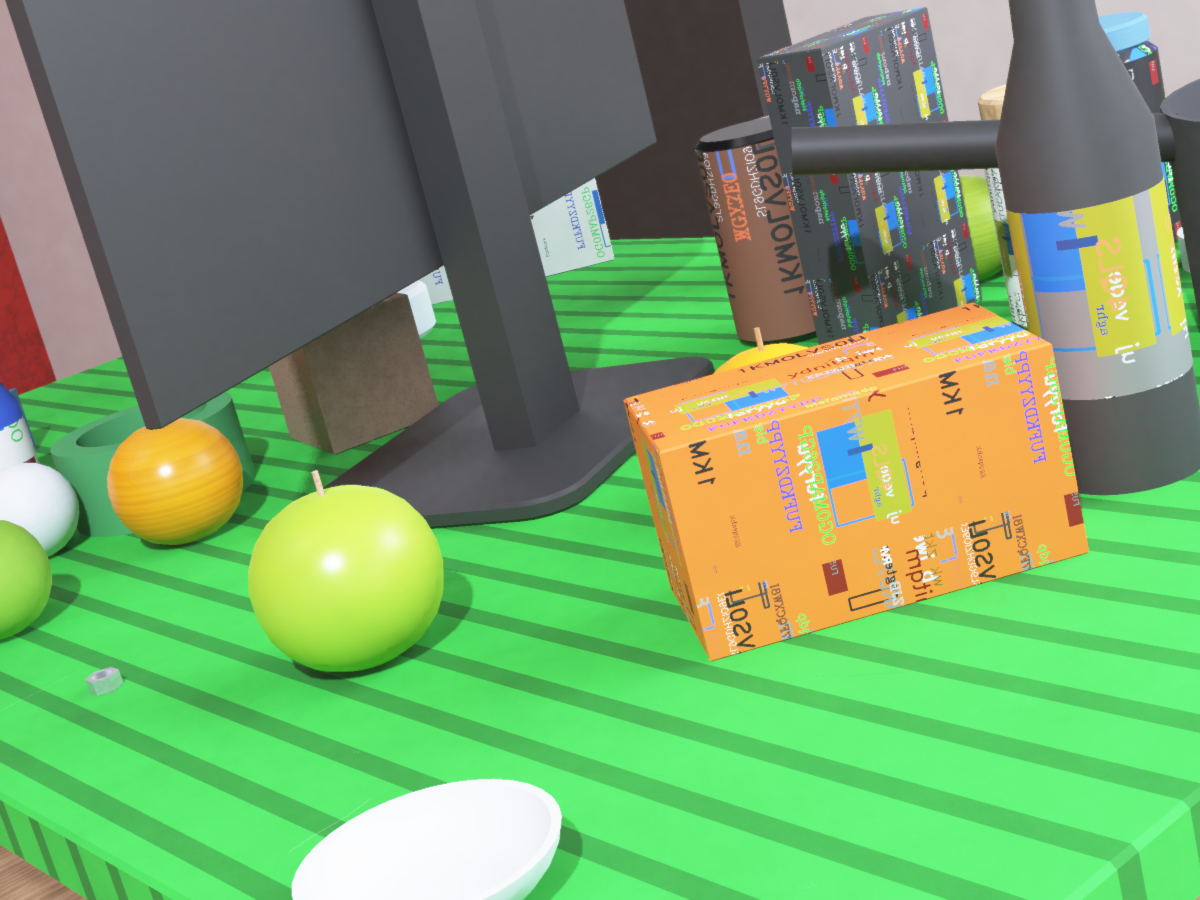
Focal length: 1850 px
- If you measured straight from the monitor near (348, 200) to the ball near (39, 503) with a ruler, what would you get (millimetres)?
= 263
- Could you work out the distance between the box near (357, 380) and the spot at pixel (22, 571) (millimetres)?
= 258
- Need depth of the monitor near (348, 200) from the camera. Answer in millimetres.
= 868
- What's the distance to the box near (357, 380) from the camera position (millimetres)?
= 1074
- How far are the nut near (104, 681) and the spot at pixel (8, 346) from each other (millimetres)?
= 4556
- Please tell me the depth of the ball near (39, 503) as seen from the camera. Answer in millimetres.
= 990
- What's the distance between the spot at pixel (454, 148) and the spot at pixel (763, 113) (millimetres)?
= 1619
